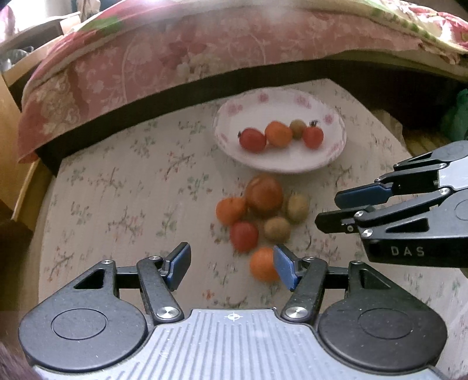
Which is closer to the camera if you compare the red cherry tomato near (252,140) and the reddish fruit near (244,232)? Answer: The reddish fruit sits closer.
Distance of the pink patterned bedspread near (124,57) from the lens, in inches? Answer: Roughly 10.6 inches from the viewpoint.
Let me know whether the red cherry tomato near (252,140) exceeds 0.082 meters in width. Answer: no
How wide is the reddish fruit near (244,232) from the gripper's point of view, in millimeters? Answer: 28 millimeters wide.
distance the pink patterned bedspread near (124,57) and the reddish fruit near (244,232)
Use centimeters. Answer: Around 32.7 centimeters.
